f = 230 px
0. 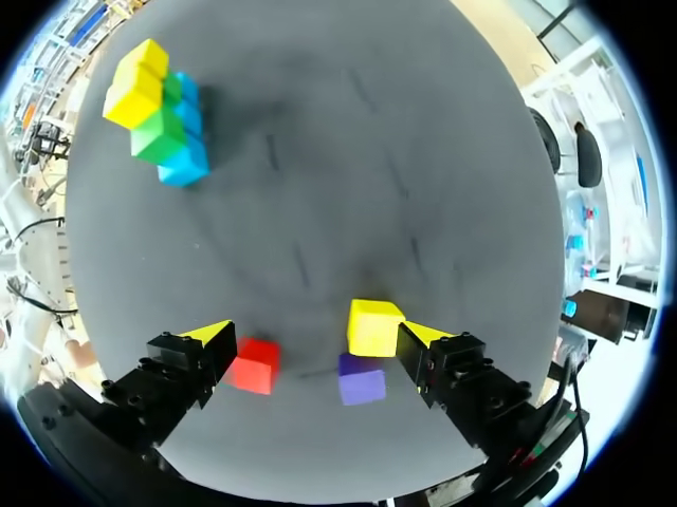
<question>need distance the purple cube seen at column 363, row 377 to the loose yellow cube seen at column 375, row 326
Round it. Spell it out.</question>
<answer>Four centimetres</answer>
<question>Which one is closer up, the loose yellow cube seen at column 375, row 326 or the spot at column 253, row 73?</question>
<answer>The loose yellow cube seen at column 375, row 326</answer>
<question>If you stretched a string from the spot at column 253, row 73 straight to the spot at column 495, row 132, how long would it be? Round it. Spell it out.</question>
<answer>Twenty-three centimetres</answer>
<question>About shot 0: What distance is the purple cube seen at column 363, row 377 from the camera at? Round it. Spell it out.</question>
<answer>Thirteen centimetres</answer>
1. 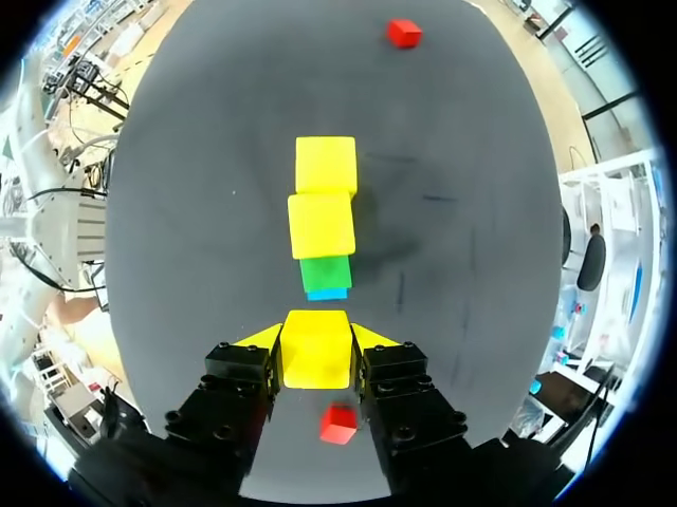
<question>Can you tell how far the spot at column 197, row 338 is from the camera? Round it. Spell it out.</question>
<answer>Twenty centimetres</answer>
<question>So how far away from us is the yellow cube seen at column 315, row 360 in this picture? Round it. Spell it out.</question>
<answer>Nine centimetres</answer>
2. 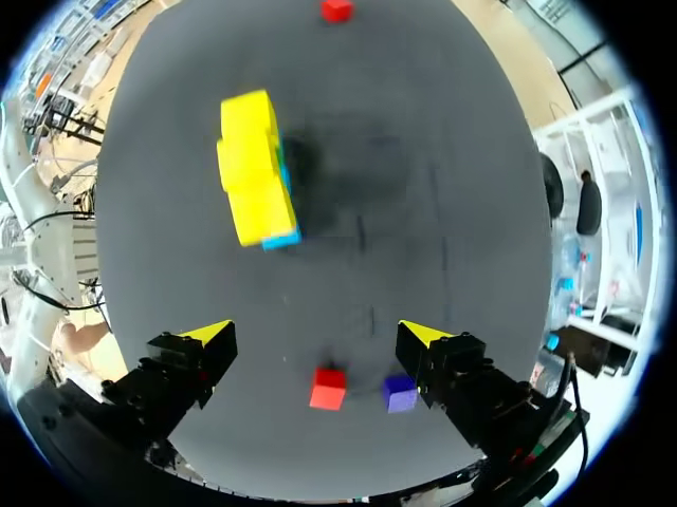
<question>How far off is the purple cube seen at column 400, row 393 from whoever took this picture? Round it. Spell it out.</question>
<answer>Eighteen centimetres</answer>
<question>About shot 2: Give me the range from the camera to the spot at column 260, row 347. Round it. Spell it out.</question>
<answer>Twenty-one centimetres</answer>
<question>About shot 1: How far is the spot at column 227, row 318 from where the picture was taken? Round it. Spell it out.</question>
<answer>Twenty centimetres</answer>
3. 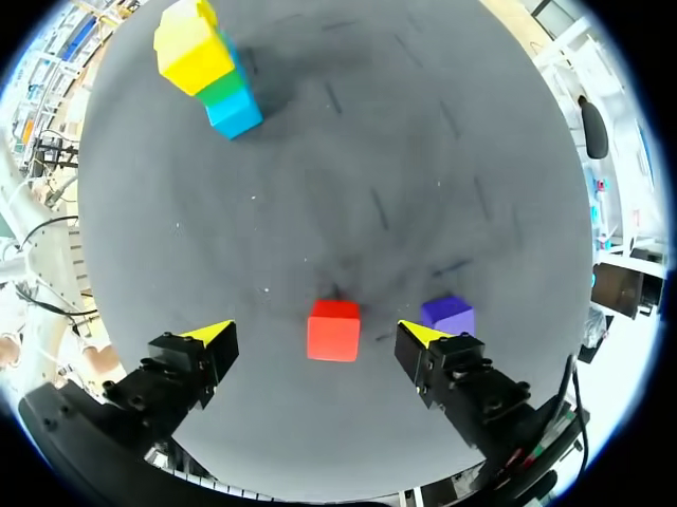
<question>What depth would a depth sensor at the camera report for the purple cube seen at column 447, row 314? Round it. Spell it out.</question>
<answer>Twelve centimetres</answer>
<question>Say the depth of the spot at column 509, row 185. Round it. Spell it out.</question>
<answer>Thirteen centimetres</answer>
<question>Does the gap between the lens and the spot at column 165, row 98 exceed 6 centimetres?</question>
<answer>Yes</answer>
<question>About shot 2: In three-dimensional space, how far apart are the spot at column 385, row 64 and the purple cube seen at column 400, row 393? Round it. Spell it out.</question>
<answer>Thirty-six centimetres</answer>
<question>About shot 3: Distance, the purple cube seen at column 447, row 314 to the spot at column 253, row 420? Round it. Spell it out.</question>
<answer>Twenty-two centimetres</answer>
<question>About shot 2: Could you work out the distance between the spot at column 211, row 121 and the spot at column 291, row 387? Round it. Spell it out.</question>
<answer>Thirty-one centimetres</answer>
